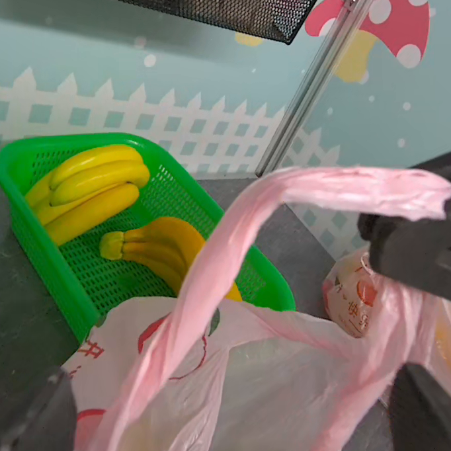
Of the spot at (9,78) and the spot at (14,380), the spot at (9,78) is higher.
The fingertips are 35.5 cm off the table.
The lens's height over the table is 43.7 cm.
